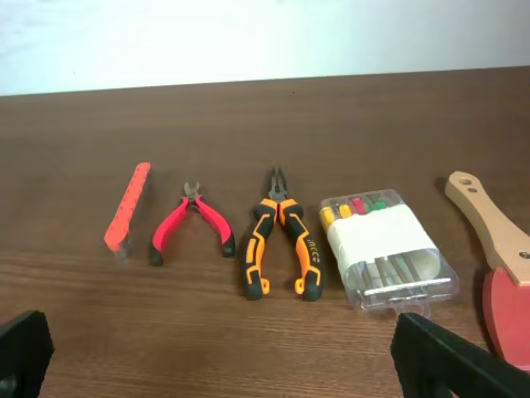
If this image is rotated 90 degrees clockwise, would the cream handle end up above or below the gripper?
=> Below.
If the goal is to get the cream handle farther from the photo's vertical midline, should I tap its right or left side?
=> Left.
